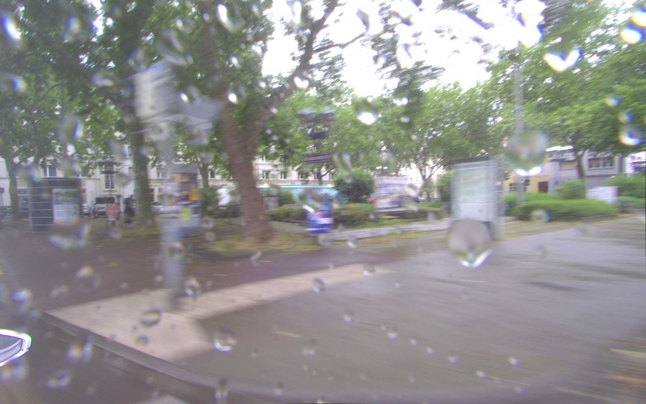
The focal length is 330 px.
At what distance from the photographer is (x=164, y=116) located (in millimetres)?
4516

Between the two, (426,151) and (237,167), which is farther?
(426,151)

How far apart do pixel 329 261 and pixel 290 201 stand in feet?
65.9

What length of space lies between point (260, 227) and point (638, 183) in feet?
79.9

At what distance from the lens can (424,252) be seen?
8000mm

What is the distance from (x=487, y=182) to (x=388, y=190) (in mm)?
2843

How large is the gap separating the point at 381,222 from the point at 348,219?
5.68 feet

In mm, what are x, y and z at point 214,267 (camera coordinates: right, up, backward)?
(-2427, -1260, -7329)

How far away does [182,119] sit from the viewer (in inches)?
191

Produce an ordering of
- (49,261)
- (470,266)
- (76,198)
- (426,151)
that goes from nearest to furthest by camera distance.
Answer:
(470,266) < (49,261) < (76,198) < (426,151)

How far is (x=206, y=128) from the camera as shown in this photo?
516cm

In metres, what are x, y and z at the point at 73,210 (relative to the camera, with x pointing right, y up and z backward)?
(-13.21, -0.12, -17.46)

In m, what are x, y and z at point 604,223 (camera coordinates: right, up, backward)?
(12.72, -0.66, -14.95)

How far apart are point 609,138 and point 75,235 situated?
44.6 m

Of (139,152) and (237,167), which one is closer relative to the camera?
(237,167)

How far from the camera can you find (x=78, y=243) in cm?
1183

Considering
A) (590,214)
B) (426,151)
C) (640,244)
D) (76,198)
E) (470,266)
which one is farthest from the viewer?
(426,151)

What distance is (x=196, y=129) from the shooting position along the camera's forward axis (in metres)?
5.08

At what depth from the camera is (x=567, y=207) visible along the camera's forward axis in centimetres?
1523

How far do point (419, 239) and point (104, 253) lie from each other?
9.52 m

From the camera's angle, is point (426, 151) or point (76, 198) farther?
point (426, 151)

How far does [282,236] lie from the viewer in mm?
10715

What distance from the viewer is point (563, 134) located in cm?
3703
